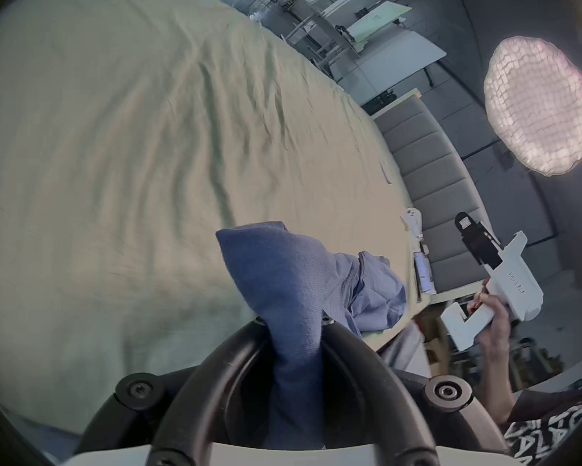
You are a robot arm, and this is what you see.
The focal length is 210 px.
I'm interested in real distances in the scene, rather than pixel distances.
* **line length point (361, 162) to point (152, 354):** 68 centimeters.
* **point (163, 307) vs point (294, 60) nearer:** Point (163, 307).
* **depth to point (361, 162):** 61 centimeters.
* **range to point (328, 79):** 83 centimeters.
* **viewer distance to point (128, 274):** 13 centimeters.
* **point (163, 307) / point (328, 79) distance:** 111 centimeters.
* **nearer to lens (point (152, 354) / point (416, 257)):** Point (152, 354).
